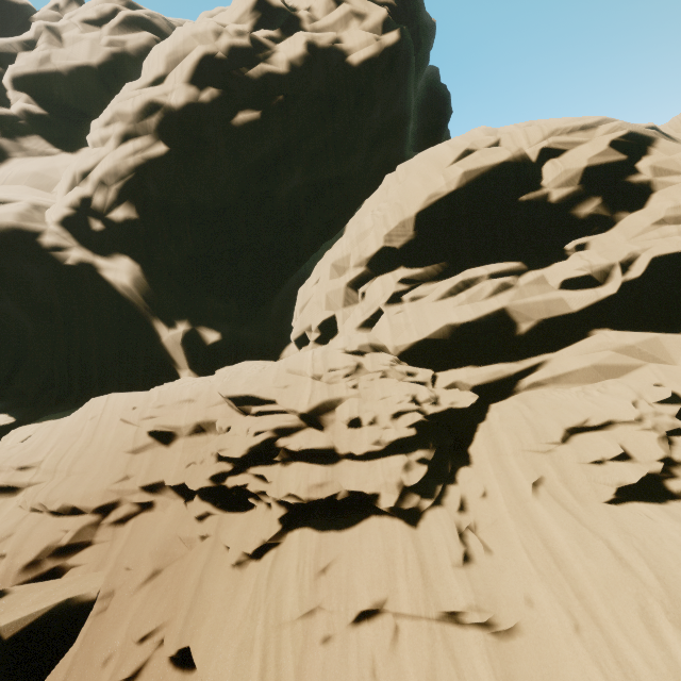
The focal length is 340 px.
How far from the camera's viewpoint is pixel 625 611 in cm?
639

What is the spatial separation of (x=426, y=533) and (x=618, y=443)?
5.97 meters

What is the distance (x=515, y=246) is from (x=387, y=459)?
35.0 feet

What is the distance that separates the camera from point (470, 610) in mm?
6617

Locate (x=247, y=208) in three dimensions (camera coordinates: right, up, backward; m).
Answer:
(-7.34, 10.44, -26.84)

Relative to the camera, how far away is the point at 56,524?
36.2 ft

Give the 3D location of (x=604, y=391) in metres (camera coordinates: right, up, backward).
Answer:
(8.38, -1.60, -10.79)

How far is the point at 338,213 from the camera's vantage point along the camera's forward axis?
96.1 feet

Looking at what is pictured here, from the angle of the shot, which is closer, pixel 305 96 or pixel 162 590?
pixel 162 590

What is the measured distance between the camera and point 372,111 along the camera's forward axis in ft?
93.5

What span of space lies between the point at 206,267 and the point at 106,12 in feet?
117

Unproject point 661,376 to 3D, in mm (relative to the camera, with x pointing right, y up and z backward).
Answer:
(10511, -1168, -11156)

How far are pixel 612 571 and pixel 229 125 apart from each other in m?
30.3

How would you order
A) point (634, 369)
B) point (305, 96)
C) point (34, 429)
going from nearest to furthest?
point (634, 369), point (34, 429), point (305, 96)

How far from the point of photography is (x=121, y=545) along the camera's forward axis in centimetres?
1058

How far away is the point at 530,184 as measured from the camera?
14461 mm

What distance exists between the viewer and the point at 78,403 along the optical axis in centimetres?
2091

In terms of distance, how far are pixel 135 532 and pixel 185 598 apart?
12.0 feet

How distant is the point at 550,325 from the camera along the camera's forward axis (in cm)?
1270

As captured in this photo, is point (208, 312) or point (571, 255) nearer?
point (571, 255)

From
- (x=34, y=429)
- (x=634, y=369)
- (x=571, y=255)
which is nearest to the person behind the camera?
(x=634, y=369)

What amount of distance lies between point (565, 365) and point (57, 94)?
51.2 m

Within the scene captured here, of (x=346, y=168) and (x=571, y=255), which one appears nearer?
(x=571, y=255)
